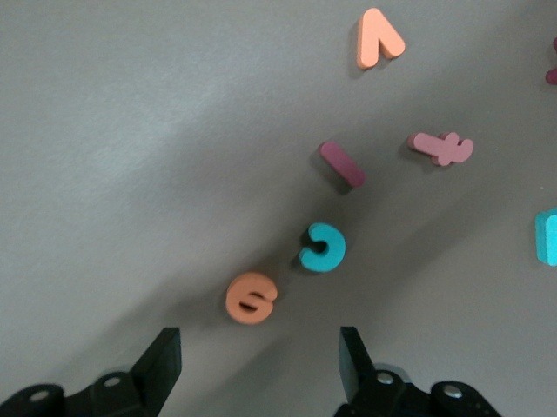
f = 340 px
### the depth at the spot at x=426, y=16?
16.6 cm

### Tell me the distance between the spot at x=426, y=16 and the spot at x=324, y=147.
8.3 cm

### How far away does the spot at x=433, y=307 sit from the point where this was shot?
19.6 cm

### How far off is the spot at x=433, y=307 from the spot at x=160, y=151?
17.3 cm

### how far away is the spot at x=388, y=294 from the camera in this shot
19.1 cm

